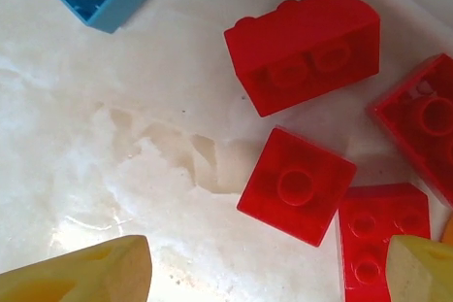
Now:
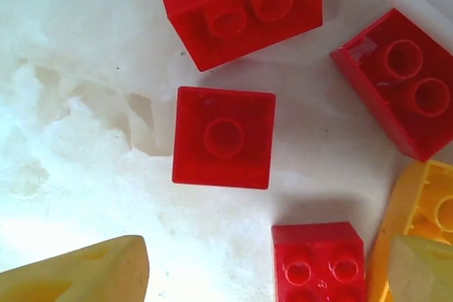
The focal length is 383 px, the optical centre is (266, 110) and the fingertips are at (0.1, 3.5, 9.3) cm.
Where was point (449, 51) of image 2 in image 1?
out of view
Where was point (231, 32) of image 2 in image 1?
[292, 82]
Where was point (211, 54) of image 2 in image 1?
[272, 102]
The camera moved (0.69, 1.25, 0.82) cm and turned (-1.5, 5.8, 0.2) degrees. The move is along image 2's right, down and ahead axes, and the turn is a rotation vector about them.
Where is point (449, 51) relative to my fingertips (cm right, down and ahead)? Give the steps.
Same point in image 1: out of view, so can't triangulate
Depth by eye ≈ 12.4 cm
Right of the camera = (x - centre x) * depth / focal length = (449 - 266) * 12.4 / 383 = 5.9 cm
Down from the camera = (y - centre y) * depth / focal length = (51 - 110) * 12.4 / 383 = -1.9 cm
From the fingertips = (right, down, depth) - fingertips = (5.9, -1.9, 12.4) - (0.1, 3.5, 9.3) = (5.8, -5.4, 3.1) cm
If I closed now, would that point be between the fingertips? no
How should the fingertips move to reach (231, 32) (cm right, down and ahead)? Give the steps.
Same point in image 1: (292, 82)
Lens distortion: small
Corrected for the turn = (292, 82) rotated by (1.5, -5.8, -0.2) degrees = (253, 72)
Parallax in y = 72 - 32 = 40 px
Pixels from centre = 72 - 110 = -38 px
Depth = (focal length * move down - pixels from centre * move ahead) / parallax = (383 * 1.25 - (-38) * 0.82) / 40 = (478.75 - (-31.16)) / 40 = 509.91 / 40 = 12.7 cm
Right of the camera = (x - centre x) * depth / focal length = (231 - 266) * 12.7 / 383 = -1.2 cm
Down from the camera = (y - centre y) * depth / focal length = (32 - 110) * 12.7 / 383 = -2.6 cm
From the fingertips = (right, down, depth) - fingertips = (-1.2, -2.6, 12.7) - (0.1, 3.5, 9.3) = (-1.3, -6.1, 3.4) cm
If I closed now, would that point be between the fingertips? no
